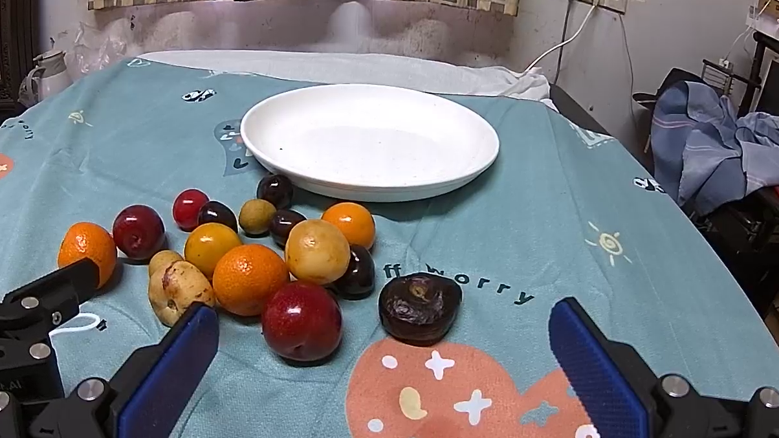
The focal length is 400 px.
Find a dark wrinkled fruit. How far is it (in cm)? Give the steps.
Position in the image: (421, 303)
Endpoints: (380, 296), (455, 318)
Size in pixels = √((455 − 380)² + (318 − 296)²) = 78 px
True size ≈ 4.3 cm
Depth = focal length × true size ÷ size in pixels = 400 × 4.3 ÷ 78 = 22.1 cm
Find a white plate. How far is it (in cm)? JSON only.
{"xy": [345, 142], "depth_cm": 41.6}
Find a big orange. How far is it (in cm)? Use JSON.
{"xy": [87, 238], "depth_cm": 19.9}
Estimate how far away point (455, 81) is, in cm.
64.5
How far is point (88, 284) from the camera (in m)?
0.130
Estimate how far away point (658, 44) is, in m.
1.074
